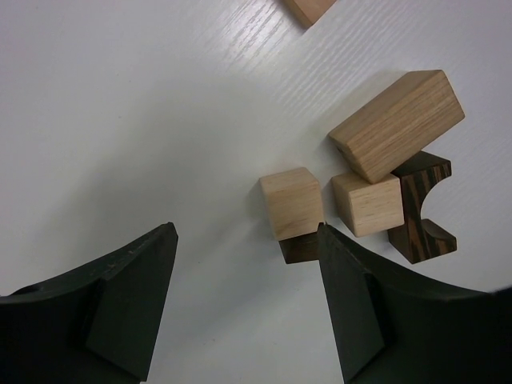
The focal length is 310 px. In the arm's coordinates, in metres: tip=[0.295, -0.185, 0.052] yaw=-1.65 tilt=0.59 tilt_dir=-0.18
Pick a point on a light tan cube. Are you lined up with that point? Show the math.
Light tan cube: at (292, 192)
Going straight down, the gripper lands at: (242, 201)
Error right in the image ≈ 0.026 m
Error up in the image ≈ 0.013 m
Image right, in the arm's axes = (cos(yaw), sin(yaw)) = (cos(-1.65), sin(-1.65)) = (-0.079, -0.997)
Image up, in the arm's axes = (-sin(yaw), cos(yaw)) = (0.997, -0.079)
Move = error right · image right + error up · image up = 0.026 · (-0.079, -0.997) + 0.013 · (0.997, -0.079) = (0.011, -0.027) m
New position = tip + move = (0.295, -0.185) + (0.011, -0.027) = (0.306, -0.212) m
Distance to move = √(0.011² + (-0.027)²) = 0.029 m
Lined up (within 0.02 m)? 0.029 ≥ 0.02, so no
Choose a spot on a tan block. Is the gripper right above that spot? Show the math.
Tan block: at (418, 108)
Going straight down, the gripper lands at: (242, 201)
Error right in the image ≈ 0.089 m
Error up in the image ≈ 0.055 m
Image right, in the arm's axes = (cos(yaw), sin(yaw)) = (cos(-1.65), sin(-1.65)) = (-0.079, -0.997)
Image up, in the arm's axes = (-sin(yaw), cos(yaw)) = (0.997, -0.079)
Move = error right · image right + error up · image up = 0.089 · (-0.079, -0.997) + 0.055 · (0.997, -0.079) = (0.048, -0.093) m
New position = tip + move = (0.295, -0.185) + (0.048, -0.093) = (0.343, -0.278) m
Distance to move = √(0.048² + (-0.093)²) = 0.105 m
Lined up (within 0.02 m)? 0.105 ≥ 0.02, so no
